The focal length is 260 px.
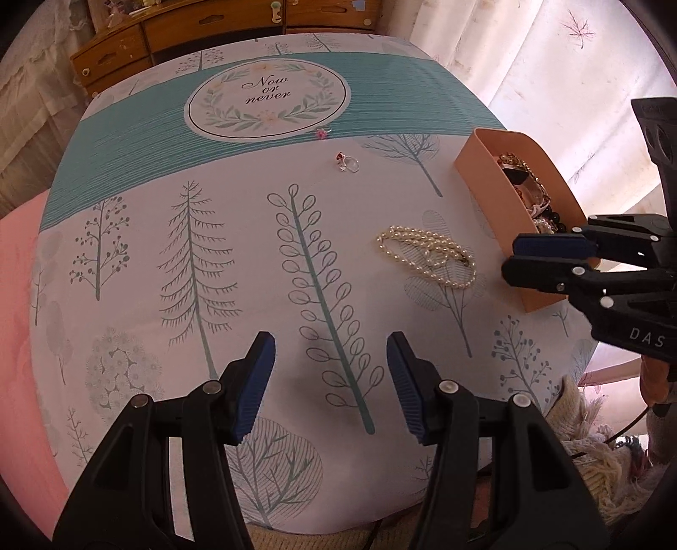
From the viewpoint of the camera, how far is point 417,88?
29.0cm

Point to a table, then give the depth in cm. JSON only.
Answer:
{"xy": [211, 140], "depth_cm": 21.6}

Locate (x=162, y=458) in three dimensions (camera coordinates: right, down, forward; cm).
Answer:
(-5.2, 5.9, 5.0)

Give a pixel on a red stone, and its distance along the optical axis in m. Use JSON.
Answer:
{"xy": [348, 163], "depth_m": 0.217}

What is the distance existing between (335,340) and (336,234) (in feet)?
0.25

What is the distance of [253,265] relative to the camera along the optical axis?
17.5 cm

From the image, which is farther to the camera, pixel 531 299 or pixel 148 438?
pixel 531 299

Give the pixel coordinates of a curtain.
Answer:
[528, 50]

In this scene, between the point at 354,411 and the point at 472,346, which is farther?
the point at 472,346

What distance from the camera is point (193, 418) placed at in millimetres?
59

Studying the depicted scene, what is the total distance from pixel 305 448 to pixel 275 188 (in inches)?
7.57

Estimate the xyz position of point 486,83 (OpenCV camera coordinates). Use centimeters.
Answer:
(34.5, -40.4, 38.9)

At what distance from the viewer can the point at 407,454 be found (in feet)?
0.45

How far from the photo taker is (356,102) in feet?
0.84

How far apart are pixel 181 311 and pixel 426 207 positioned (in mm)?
209

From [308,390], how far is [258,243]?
0.11 meters

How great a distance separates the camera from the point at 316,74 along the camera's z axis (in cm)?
27.7

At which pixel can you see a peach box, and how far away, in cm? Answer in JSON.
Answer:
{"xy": [486, 190], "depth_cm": 20.2}

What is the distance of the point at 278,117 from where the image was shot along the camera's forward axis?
23.4cm

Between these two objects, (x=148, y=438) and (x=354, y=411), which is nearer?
(x=148, y=438)

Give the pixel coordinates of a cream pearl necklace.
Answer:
(427, 253)

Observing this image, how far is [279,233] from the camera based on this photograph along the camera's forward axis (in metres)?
0.19
